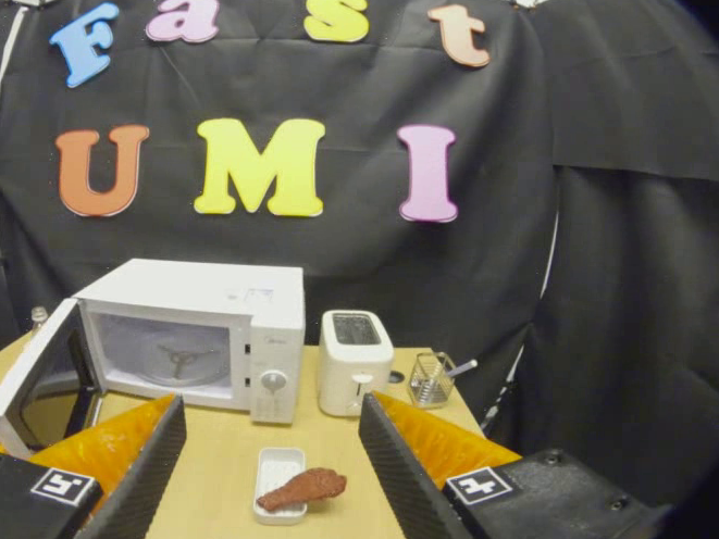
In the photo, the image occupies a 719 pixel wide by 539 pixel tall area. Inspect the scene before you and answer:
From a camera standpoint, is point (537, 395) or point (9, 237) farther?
point (537, 395)

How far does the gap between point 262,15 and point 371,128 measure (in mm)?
526

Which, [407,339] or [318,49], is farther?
[407,339]

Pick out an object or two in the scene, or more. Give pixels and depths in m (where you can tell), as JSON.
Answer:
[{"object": "wire utensil holder", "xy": [431, 377]}, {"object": "white toaster", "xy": [352, 361], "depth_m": 0.597}, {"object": "food", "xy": [302, 489], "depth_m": 0.358}]

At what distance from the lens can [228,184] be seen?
882 mm

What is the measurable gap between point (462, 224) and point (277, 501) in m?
0.905

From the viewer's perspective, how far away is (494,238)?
102.9 centimetres

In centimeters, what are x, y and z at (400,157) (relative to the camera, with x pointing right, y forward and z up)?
(13.0, 92.8, 34.9)

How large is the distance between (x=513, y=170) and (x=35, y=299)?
161.5 centimetres

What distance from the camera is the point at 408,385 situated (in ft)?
2.494

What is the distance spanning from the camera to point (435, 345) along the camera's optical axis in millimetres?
1098

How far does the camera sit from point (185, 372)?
0.584 meters

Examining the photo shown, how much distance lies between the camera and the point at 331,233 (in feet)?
3.117

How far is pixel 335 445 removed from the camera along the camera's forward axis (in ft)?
1.803

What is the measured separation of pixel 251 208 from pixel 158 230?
28.4cm

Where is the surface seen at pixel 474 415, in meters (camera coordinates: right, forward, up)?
(0.508, 1.251, -0.648)

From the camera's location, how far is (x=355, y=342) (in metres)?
0.649
